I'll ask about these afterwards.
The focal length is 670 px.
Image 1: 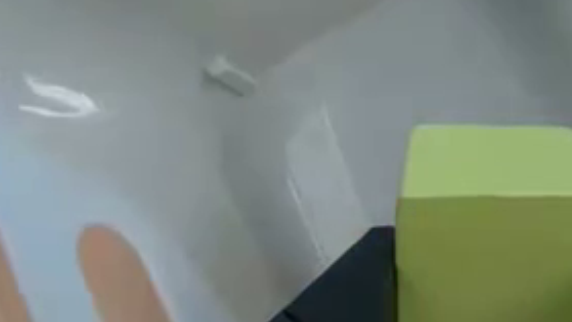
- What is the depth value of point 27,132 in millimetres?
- About 126 millimetres.
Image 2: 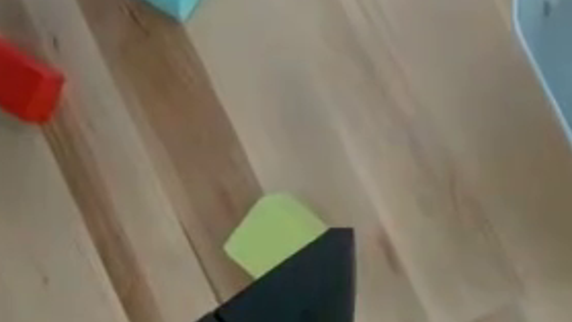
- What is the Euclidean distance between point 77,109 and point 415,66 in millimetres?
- About 168 millimetres.
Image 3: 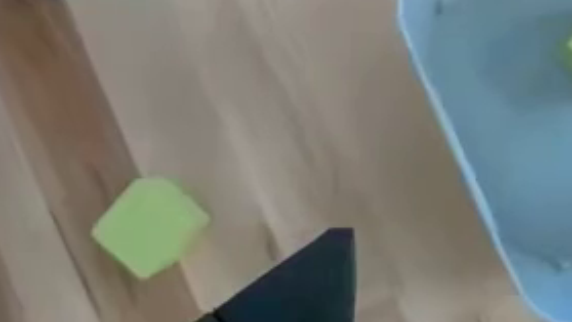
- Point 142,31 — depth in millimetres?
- About 319 millimetres.
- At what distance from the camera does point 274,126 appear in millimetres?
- About 309 millimetres.
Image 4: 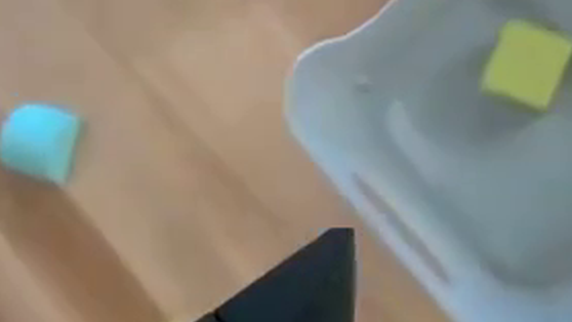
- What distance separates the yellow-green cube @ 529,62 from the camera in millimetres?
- About 262 millimetres.
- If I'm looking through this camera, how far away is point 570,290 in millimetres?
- About 278 millimetres.
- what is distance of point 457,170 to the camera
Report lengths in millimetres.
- About 301 millimetres.
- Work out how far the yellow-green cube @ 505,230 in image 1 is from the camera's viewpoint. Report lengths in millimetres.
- About 88 millimetres.
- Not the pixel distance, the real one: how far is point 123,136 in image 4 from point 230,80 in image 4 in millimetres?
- About 64 millimetres.
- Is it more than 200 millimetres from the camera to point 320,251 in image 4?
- No.
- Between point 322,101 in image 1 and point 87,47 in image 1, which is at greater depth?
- Point 322,101 in image 1.
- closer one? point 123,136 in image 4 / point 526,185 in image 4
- Point 526,185 in image 4.
